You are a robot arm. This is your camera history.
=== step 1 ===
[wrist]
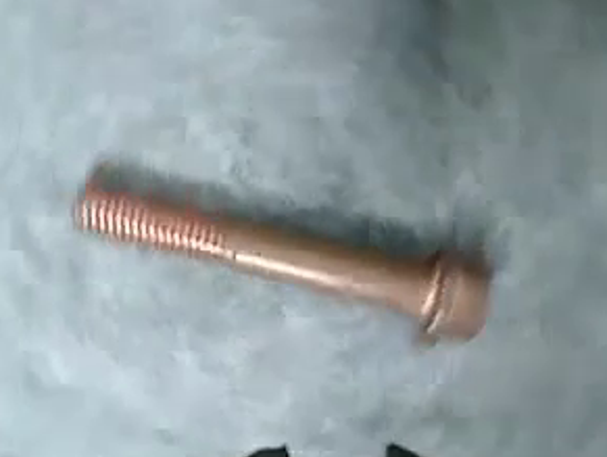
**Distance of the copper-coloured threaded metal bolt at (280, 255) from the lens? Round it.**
18 centimeters

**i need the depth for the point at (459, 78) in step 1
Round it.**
17 centimeters

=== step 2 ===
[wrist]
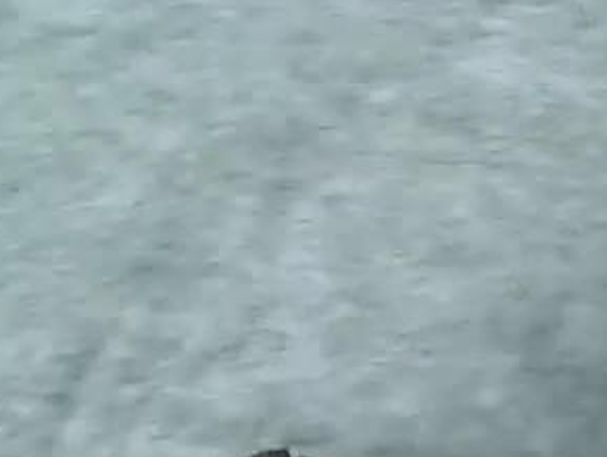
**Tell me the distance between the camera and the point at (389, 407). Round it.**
18 centimeters

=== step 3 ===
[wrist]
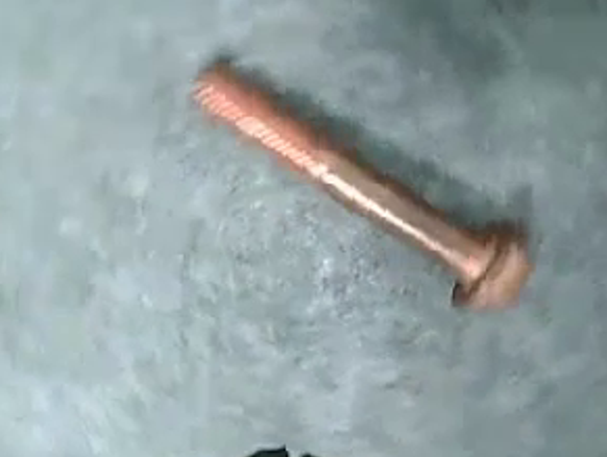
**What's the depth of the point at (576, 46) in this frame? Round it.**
18 centimeters

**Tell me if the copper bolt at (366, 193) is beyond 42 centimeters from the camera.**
no

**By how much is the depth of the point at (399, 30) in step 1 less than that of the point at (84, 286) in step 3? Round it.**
4 centimeters

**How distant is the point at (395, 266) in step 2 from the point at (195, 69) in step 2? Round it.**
6 centimeters

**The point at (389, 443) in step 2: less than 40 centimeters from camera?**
yes

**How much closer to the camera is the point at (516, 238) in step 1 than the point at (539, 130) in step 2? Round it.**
3 centimeters

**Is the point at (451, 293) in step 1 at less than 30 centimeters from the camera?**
yes

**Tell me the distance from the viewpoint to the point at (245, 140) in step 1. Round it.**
17 centimeters

